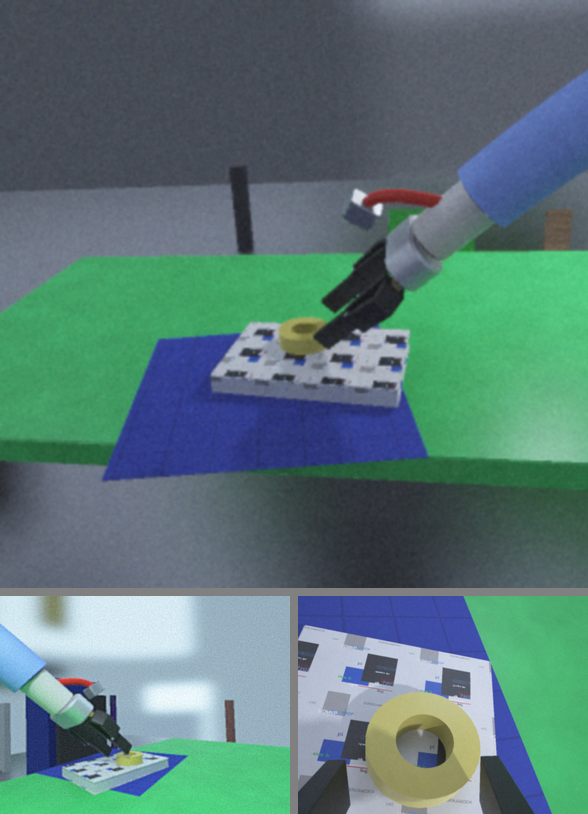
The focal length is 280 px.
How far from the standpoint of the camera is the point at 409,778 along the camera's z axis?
0.14 m

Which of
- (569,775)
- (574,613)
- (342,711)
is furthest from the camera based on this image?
(574,613)

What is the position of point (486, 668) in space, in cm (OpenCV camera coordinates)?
(3.4, -2.8, 21.8)

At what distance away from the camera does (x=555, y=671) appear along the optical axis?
0.875 feet

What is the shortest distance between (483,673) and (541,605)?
161mm

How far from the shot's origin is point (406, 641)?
243 mm

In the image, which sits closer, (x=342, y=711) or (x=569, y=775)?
(x=342, y=711)

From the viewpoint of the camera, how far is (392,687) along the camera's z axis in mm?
189

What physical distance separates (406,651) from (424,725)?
66mm

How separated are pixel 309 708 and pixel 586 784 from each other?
199 millimetres

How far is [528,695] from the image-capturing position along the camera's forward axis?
0.24m

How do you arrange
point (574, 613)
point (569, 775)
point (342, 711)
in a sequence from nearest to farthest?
point (342, 711) < point (569, 775) < point (574, 613)

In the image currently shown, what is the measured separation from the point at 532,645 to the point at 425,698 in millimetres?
159

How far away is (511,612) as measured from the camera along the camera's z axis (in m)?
0.30

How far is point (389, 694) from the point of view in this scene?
7.30 inches

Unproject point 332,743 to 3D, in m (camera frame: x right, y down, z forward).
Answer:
(-0.063, 0.022, 0.159)

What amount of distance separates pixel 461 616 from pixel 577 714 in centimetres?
14.1

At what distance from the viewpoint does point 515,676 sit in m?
0.25

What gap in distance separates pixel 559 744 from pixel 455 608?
0.16 meters

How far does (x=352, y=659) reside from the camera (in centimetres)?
19.4

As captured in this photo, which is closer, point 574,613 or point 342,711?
point 342,711

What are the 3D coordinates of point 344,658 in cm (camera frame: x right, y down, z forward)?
(-6.7, -3.2, 19.3)
